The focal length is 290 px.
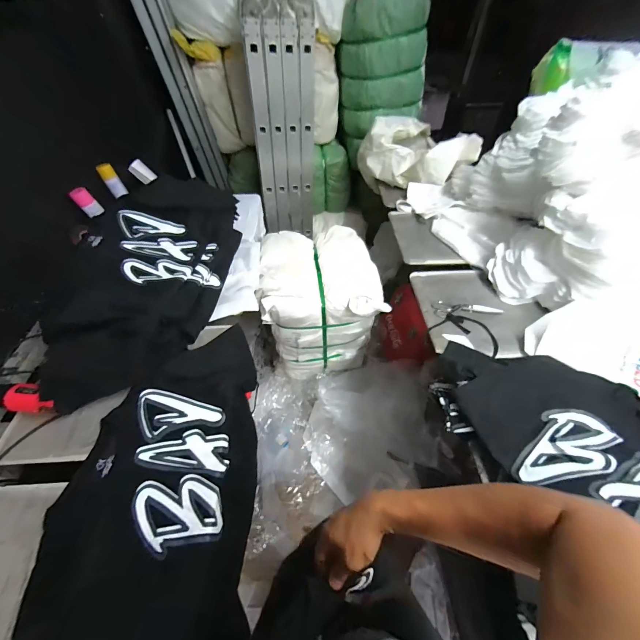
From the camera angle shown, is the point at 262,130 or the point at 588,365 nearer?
the point at 588,365

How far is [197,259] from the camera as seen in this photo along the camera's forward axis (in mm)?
1029

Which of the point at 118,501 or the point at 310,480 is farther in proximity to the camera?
the point at 310,480

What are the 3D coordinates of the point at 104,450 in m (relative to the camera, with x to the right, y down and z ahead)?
(-0.530, 0.320, 0.721)

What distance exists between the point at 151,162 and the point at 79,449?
1.745 metres

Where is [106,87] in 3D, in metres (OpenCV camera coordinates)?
(-1.047, -1.138, 1.436)

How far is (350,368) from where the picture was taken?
165.2cm

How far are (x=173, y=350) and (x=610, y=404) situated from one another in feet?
3.651

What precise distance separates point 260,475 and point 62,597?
0.918 meters

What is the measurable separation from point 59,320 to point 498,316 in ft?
4.592

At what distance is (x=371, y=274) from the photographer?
4.218ft

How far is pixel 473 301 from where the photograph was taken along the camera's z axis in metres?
1.037

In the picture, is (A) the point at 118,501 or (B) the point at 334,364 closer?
(A) the point at 118,501

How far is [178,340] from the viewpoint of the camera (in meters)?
0.861

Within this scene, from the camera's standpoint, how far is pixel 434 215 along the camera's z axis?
4.396ft

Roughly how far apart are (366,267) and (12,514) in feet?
4.163

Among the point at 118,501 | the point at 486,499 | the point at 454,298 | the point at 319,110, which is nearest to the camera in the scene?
the point at 486,499

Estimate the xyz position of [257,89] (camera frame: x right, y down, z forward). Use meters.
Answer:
(-0.275, -1.016, 1.290)

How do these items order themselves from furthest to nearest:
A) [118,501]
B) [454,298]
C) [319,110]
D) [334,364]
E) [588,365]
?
[319,110] → [334,364] → [454,298] → [588,365] → [118,501]

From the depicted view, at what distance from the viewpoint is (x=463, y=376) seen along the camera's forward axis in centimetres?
71.7

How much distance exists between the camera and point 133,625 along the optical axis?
0.528 meters

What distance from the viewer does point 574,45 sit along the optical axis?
1.208 m

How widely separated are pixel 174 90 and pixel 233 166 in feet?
1.612
